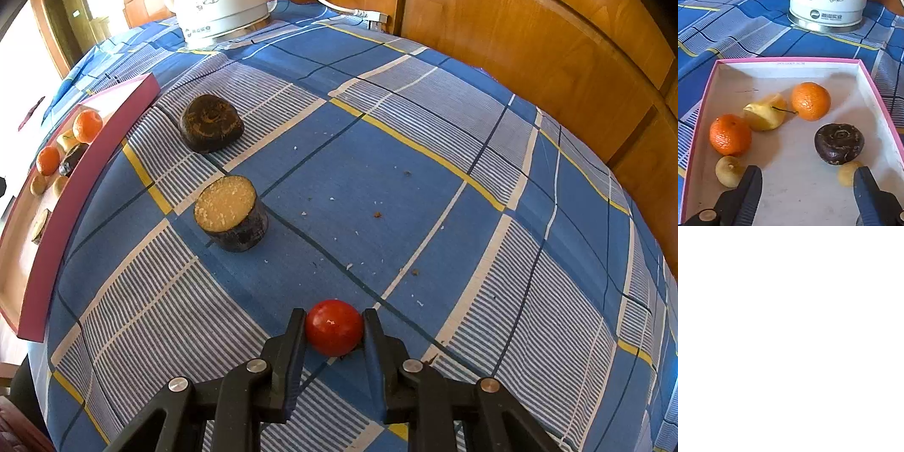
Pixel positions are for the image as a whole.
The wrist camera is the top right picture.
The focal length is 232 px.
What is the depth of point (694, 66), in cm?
27.2
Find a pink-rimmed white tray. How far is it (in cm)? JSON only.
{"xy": [896, 143], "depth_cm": 20.5}
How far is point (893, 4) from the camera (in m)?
0.504
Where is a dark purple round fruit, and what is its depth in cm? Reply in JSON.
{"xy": [839, 143], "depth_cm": 20.2}
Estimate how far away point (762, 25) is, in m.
0.395
